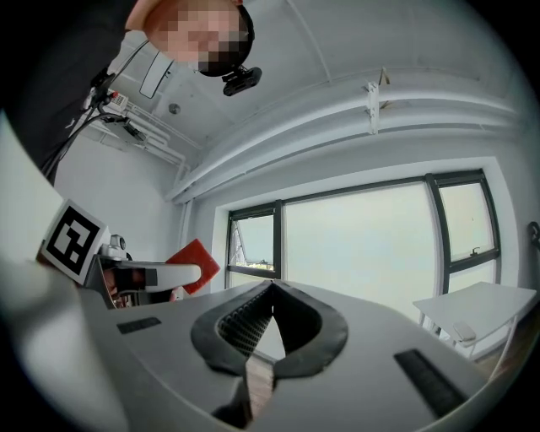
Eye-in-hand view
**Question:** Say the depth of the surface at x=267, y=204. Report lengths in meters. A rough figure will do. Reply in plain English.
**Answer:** Looks like 1.6 m.

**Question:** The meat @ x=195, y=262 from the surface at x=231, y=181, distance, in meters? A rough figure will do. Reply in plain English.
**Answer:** Straight line: 1.5 m.

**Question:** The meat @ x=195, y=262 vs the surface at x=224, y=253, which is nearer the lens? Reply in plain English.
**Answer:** Closer: the meat @ x=195, y=262

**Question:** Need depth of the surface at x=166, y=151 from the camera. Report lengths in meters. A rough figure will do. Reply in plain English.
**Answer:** 1.7 m from the camera.

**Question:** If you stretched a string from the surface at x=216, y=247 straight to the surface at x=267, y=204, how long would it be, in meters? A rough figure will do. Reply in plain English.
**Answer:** 0.9 m

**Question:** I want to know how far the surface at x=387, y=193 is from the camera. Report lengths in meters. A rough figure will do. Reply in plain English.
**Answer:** Its depth is about 1.0 m.

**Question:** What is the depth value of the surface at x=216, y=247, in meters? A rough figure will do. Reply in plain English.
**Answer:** Maybe 1.7 m.

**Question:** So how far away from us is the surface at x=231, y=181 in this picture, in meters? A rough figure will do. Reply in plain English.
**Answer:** Depth: 1.6 m.

